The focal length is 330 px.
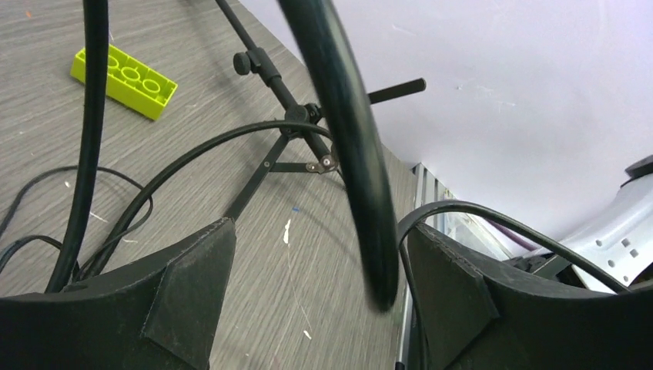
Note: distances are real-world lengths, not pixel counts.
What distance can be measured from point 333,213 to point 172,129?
0.582 feet

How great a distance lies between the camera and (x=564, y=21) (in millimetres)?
416

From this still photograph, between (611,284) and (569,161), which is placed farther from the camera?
(569,161)

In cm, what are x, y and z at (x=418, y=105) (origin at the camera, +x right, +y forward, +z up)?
(14.6, 52.4, 12.8)

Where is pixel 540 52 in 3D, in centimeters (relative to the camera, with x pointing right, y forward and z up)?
(28.7, 44.0, 18.1)

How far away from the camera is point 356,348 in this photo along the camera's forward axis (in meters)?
0.283

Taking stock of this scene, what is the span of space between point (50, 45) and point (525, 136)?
0.576 metres

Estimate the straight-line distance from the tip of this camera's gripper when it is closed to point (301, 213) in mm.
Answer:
180

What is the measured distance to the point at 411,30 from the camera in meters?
0.467

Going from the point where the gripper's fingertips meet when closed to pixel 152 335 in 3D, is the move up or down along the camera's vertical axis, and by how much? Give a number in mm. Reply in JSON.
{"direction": "down", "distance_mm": 17}

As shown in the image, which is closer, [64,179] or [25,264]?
[25,264]

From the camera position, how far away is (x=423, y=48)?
0.476 metres

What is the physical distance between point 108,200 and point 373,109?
1.371 ft

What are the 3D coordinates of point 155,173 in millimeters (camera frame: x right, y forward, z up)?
(-126, 246, 10)

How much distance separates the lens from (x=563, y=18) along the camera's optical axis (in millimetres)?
414

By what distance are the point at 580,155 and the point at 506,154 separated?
0.333 feet

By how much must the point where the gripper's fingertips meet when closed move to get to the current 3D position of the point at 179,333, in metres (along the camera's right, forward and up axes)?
(-0.039, -0.057, -0.023)

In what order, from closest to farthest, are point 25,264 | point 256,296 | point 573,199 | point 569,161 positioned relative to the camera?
point 25,264, point 256,296, point 569,161, point 573,199

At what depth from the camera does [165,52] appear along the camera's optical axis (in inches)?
12.64

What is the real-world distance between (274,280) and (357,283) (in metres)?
0.096

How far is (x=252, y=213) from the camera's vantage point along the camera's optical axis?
28.6cm

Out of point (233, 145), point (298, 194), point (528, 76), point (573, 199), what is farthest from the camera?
point (573, 199)

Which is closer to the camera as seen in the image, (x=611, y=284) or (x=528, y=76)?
(x=611, y=284)

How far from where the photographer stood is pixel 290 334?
24.8cm

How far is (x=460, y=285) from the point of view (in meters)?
0.091

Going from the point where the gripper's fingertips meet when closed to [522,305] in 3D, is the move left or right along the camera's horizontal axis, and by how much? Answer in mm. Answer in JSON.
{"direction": "right", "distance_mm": 40}

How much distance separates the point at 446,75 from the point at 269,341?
43.2cm
